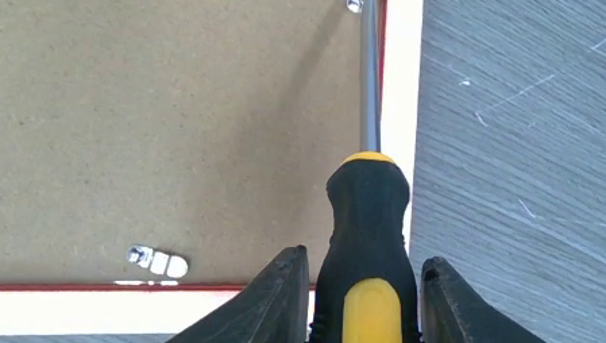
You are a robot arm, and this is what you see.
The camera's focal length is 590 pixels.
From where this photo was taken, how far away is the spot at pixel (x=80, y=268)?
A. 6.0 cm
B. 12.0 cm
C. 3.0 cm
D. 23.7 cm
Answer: D.
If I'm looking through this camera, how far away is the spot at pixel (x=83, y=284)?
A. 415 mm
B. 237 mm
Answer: B.
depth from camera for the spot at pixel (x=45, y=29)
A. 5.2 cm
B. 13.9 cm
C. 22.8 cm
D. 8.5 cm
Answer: C.
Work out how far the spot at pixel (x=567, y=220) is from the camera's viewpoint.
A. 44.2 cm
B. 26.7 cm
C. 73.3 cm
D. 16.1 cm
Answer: B.
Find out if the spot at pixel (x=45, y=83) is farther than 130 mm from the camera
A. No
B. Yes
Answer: B.
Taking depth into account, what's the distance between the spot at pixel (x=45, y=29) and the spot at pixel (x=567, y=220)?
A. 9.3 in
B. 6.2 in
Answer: A.
